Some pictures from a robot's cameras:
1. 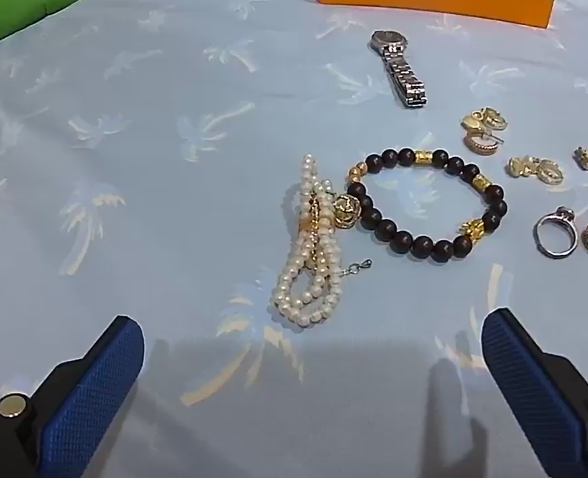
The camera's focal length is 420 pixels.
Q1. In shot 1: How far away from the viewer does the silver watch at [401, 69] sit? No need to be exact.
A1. around 9 inches

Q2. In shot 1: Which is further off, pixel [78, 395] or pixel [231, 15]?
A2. pixel [231, 15]

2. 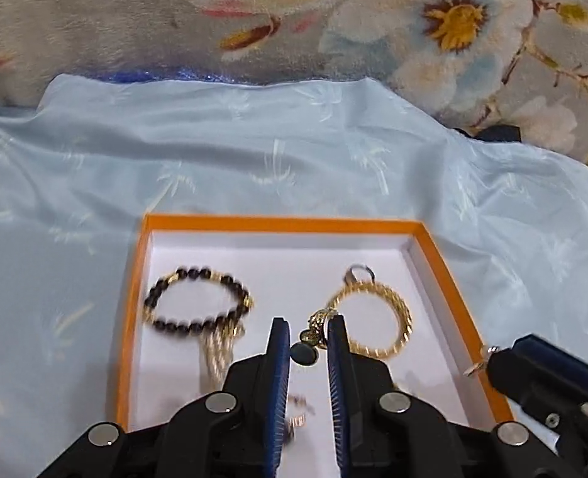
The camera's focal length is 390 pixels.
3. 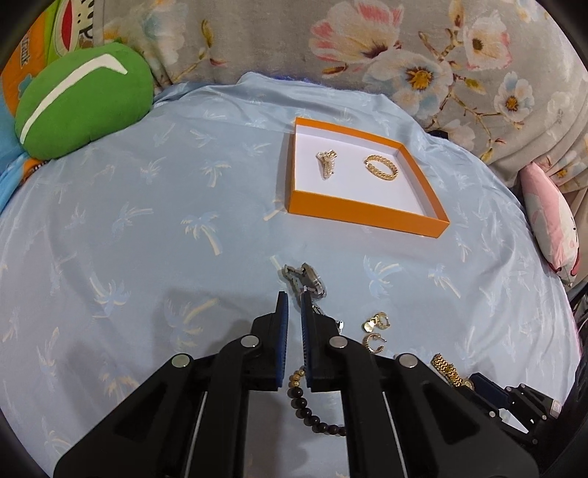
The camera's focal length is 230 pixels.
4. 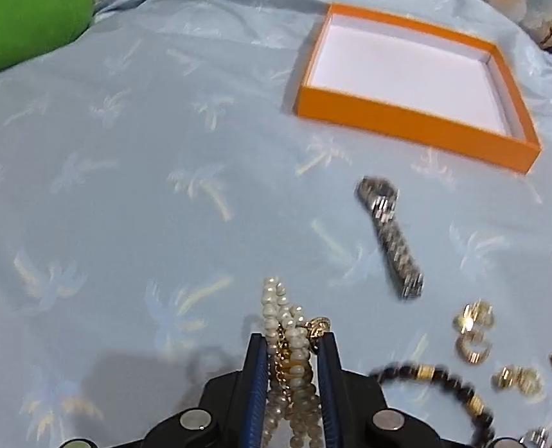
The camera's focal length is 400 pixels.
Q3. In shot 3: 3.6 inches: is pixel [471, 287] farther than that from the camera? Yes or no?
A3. yes

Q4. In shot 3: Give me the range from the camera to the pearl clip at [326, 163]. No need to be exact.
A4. around 12 inches

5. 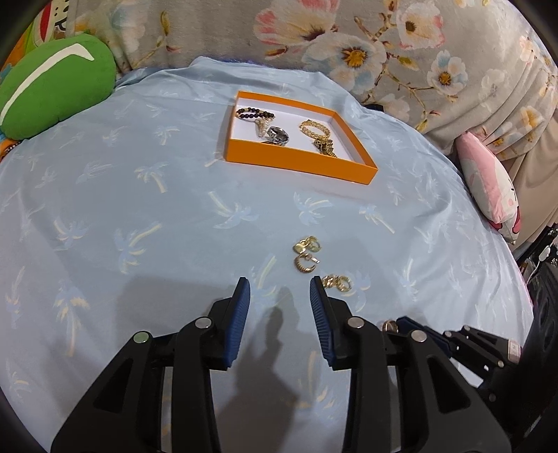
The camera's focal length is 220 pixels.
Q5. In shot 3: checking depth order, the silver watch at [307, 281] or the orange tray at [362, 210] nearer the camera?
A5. the silver watch

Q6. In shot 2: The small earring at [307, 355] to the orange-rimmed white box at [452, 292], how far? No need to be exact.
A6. around 6 inches

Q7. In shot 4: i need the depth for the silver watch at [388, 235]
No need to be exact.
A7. around 9 inches

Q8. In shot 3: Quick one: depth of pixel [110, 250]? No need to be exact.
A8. around 6 inches

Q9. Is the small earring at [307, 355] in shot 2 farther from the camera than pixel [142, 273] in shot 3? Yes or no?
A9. no

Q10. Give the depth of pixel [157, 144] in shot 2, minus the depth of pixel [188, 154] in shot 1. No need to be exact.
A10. 4 inches

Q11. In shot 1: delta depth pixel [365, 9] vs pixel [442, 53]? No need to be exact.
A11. around 2 inches

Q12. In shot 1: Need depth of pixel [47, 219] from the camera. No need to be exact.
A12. around 7 inches

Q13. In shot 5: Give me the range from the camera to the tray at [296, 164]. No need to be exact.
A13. around 10 inches

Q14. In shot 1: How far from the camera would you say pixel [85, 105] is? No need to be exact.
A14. around 10 inches

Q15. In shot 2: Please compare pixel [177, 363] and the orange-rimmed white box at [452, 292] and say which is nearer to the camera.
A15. pixel [177, 363]

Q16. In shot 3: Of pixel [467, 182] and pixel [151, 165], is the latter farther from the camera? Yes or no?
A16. no

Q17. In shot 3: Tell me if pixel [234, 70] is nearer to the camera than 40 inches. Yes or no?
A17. yes

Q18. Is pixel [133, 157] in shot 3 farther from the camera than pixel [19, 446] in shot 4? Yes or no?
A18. yes

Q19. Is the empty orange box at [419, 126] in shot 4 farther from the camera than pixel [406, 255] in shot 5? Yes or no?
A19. yes

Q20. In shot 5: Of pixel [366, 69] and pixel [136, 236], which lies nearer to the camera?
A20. pixel [136, 236]

